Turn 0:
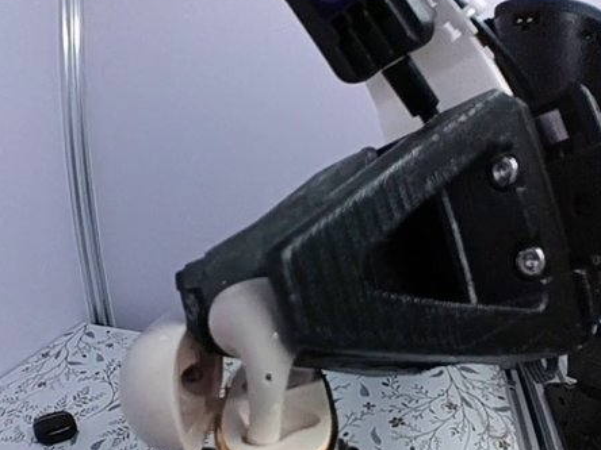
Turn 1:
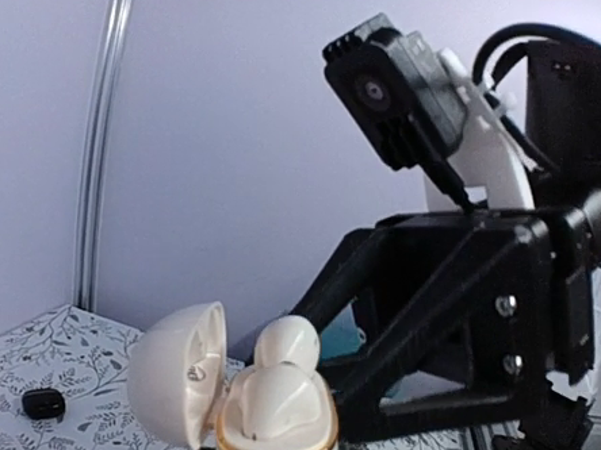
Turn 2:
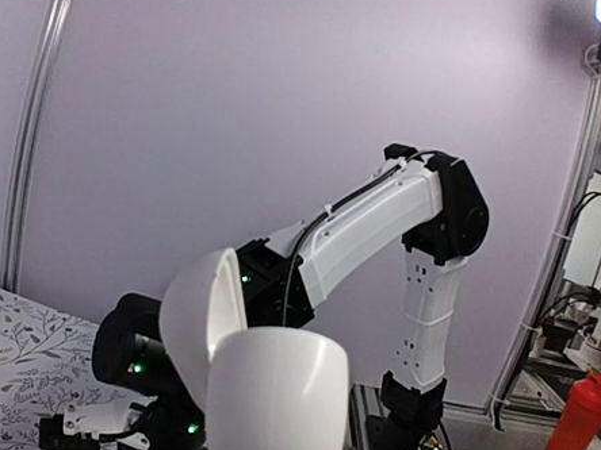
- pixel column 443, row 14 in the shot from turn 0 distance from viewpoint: 13.5 cm
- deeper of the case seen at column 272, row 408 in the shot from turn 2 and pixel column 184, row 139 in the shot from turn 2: pixel column 184, row 139 in the shot from turn 2
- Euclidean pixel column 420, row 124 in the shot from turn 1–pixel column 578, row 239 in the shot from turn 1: 6.6 cm
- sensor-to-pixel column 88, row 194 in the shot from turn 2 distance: 80.3 cm
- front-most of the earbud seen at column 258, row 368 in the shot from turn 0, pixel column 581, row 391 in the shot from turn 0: the earbud seen at column 258, row 368 in the shot from turn 0
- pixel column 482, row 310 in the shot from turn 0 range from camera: 8.2 cm
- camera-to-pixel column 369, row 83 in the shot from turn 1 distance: 15.4 cm
